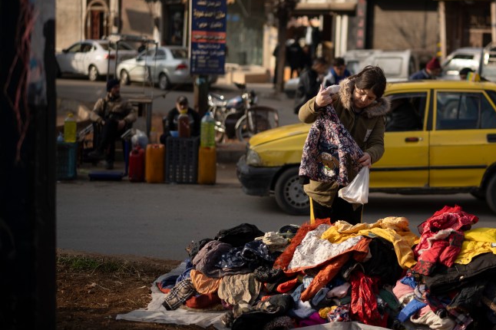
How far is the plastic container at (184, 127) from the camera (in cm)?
1388.3
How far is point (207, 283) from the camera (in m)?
6.227
